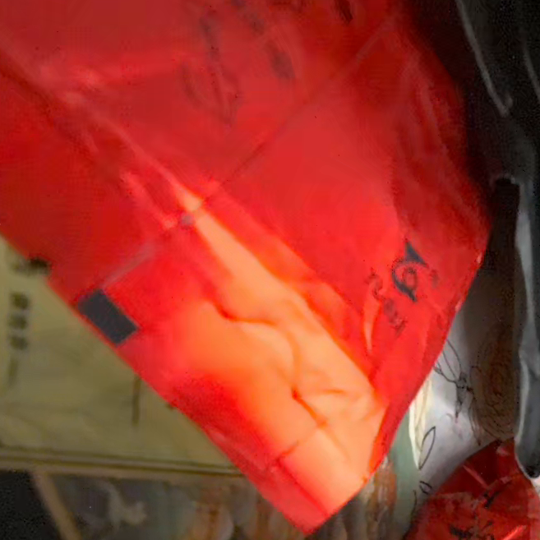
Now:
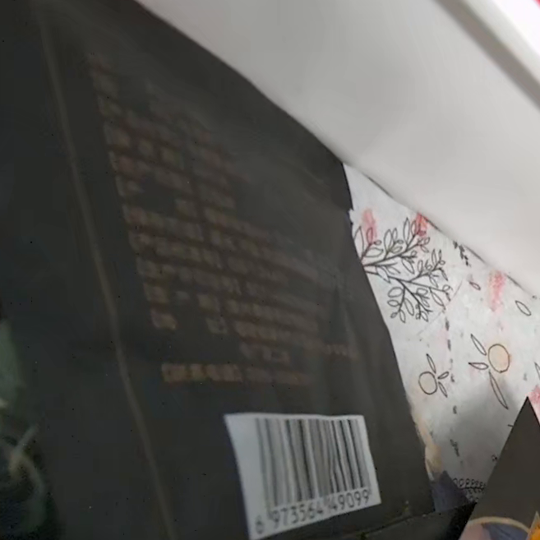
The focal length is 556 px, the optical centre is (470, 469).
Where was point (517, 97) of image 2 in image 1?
out of view
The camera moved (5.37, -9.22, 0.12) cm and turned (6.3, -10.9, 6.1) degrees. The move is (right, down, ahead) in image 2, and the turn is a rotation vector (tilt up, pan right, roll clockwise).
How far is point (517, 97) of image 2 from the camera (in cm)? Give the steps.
In image 1: out of view, so can't triangulate
Depth by eye ≈ 9.5 cm
